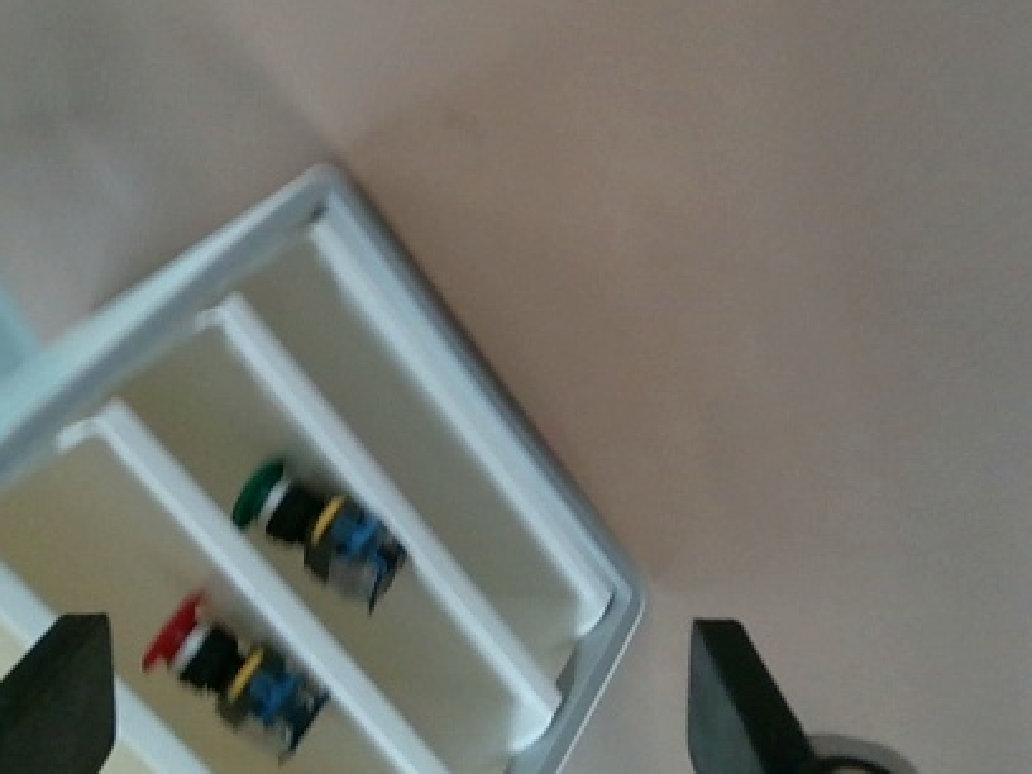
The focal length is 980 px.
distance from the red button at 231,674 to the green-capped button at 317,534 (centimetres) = 6.7
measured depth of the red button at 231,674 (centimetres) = 41.6
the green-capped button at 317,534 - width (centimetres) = 3.5
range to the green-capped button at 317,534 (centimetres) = 43.4
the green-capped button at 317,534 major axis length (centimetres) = 8.0
